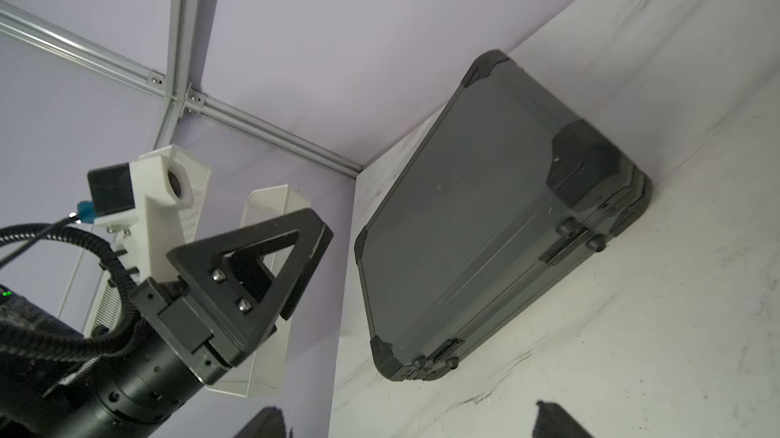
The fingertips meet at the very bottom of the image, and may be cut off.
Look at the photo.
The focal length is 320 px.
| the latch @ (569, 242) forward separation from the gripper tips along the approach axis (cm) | 18.1 |
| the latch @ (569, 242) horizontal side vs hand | right |
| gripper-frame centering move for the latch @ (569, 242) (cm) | right: 13.7, down: 3.3 |
